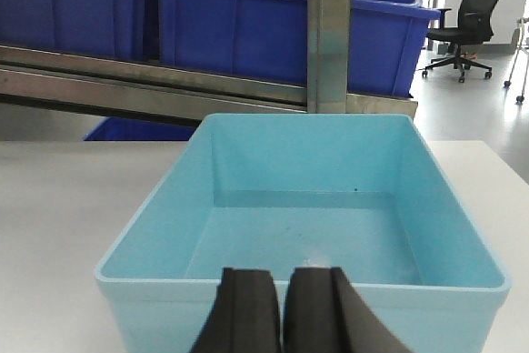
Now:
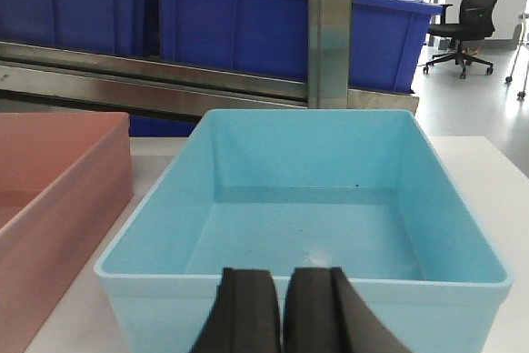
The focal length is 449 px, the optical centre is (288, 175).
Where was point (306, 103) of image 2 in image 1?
[305, 107]
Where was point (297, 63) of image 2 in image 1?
[296, 67]
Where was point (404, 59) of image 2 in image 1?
[402, 64]
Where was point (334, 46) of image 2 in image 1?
[334, 51]
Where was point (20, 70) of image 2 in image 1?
[20, 74]
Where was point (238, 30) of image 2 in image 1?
[238, 34]
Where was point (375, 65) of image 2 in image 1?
[374, 70]
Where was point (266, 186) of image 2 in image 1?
[265, 191]
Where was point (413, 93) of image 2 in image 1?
[411, 97]
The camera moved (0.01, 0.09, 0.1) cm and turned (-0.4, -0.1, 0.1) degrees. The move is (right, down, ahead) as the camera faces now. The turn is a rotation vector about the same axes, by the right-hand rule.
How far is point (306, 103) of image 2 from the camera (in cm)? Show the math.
Match in image 1: (305, 107)
Lens distortion: small
With the camera's turn undone = (305, 107) rotated by (0.4, 0.1, -0.1) degrees = (306, 104)
Disparity in y = 104 - 103 = 1 px, too small to triangulate
Depth by eye ≈ 73.2 cm
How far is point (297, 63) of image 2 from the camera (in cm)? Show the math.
Match in image 1: (296, 67)
Lens distortion: small
With the camera's turn undone = (296, 67) rotated by (0.4, 0.1, -0.1) degrees = (297, 64)
Disparity in y = 64 - 63 = 1 px, too small to triangulate
Depth by eye ≈ 73.1 cm
